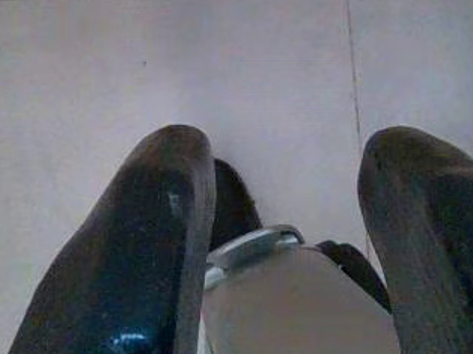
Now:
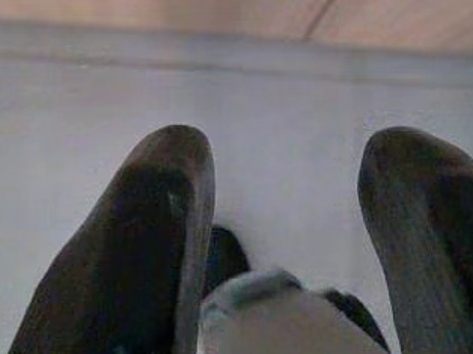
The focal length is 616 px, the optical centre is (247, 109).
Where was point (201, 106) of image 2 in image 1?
[187, 25]
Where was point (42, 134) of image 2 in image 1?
[35, 74]
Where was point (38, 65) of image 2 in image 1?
[21, 6]
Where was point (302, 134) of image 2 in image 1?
[291, 41]
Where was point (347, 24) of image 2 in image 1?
out of view
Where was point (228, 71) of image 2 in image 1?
out of view
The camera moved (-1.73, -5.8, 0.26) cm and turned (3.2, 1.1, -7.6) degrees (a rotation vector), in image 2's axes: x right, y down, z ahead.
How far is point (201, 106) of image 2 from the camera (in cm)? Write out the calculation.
Match in image 1: (187, 25)
Lens distortion: small
With the camera's turn undone = (187, 25) rotated by (-3.2, -1.1, 7.6) degrees = (185, 52)
Parallax in y = 52 - 106 = -54 px
Pixels from centre = 52 - 109 = -57 px
Depth = (focal length × move down - pixels from centre × move ahead) / parallax = (616 × (-5.8) - (-57) × 0.26) / (-54) = (-3572.8 - (-14.82)) / (-54) = -3557.98 / (-54) = 65.9 cm
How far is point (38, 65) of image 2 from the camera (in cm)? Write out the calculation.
Match in image 1: (21, 6)
Lens distortion: small
With the camera's turn undone = (21, 6) rotated by (-3.2, -1.1, 7.6) degrees = (23, 11)
Parallax in y = 11 - 65 = -54 px
Pixels from centre = 11 - 109 = -98 px
Depth = (focal length × move down - pixels from centre × move ahead) / parallax = (616 × (-5.8) - (-98) × 0.26) / (-54) = (-3572.8 - (-25.48)) / (-54) = -3547.32 / (-54) = 65.7 cm
